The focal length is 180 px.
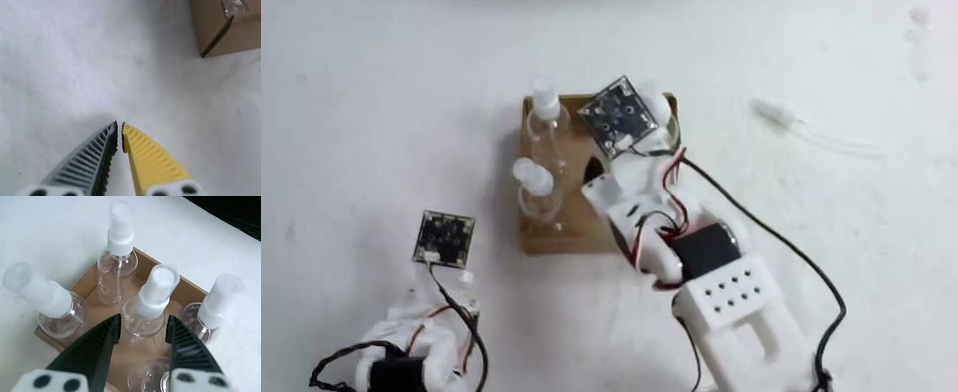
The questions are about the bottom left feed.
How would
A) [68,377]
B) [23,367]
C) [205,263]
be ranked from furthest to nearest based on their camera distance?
1. [205,263]
2. [23,367]
3. [68,377]

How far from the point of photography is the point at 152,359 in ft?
0.805

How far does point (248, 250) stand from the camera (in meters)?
0.363

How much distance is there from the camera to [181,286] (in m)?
0.260

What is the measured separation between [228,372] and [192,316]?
152 mm

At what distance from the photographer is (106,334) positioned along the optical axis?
114mm

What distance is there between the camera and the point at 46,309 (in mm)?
121

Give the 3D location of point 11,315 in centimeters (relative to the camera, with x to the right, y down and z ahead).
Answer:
(-17.4, 3.1, 26.2)

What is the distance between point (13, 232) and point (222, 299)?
0.326m

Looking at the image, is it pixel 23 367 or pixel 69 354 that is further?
pixel 23 367

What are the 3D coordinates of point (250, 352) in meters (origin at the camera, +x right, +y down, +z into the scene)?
(0.175, 0.088, 0.276)

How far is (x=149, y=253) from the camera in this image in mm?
320

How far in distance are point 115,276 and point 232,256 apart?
0.853 ft

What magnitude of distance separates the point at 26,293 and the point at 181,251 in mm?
284

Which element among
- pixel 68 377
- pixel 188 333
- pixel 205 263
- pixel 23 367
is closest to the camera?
pixel 68 377

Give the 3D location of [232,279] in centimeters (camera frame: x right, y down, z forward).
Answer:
(6.6, -1.0, 12.3)

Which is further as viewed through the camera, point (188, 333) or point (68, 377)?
point (188, 333)

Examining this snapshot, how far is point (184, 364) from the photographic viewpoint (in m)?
0.086

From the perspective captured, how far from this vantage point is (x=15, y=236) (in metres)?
0.296

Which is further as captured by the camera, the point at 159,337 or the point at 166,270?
the point at 159,337

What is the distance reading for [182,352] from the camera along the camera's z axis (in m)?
0.094

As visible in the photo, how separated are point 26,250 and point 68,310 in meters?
0.207

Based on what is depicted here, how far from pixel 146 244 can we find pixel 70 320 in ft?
0.727
